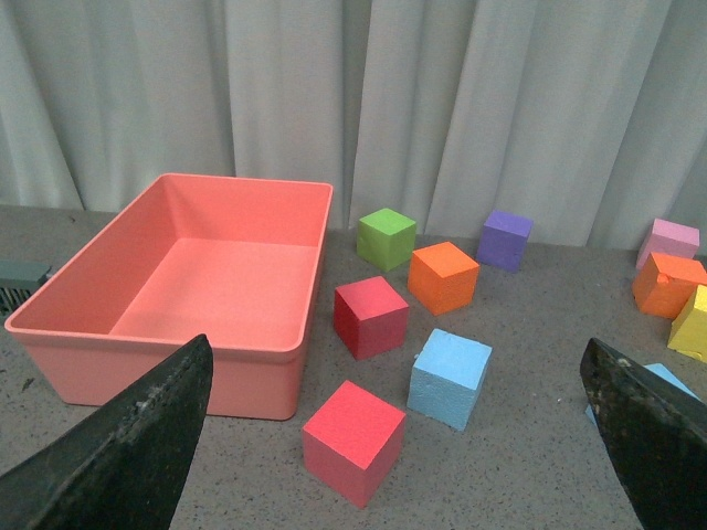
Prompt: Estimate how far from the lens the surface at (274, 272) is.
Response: 604 mm

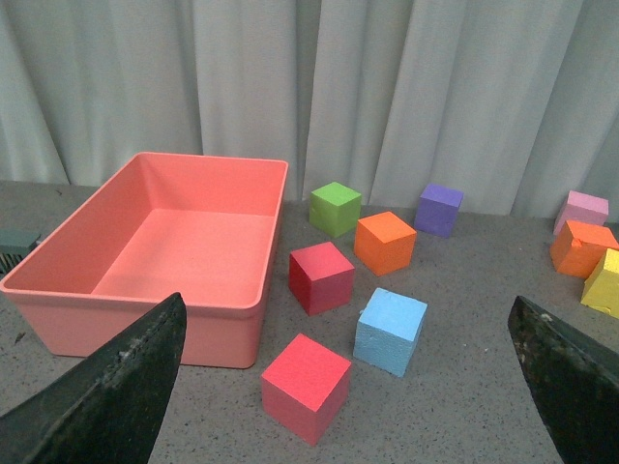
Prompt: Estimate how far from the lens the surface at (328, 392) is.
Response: 324 mm

